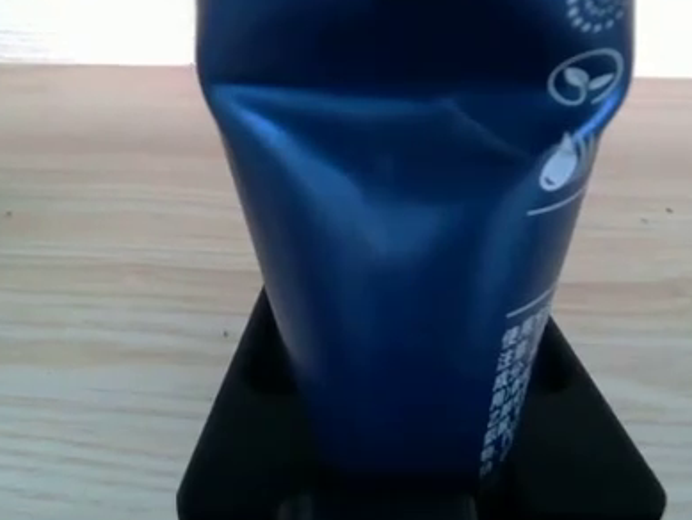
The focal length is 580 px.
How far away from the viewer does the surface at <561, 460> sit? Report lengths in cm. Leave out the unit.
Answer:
7.1
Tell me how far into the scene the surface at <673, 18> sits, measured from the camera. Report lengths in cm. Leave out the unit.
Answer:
34.6
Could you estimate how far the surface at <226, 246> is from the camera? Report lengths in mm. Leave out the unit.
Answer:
270
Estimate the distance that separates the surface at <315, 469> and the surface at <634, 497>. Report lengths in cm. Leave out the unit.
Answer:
3.7
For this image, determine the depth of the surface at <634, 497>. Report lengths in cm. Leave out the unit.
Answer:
6.7
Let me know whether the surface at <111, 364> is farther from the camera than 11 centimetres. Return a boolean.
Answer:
True
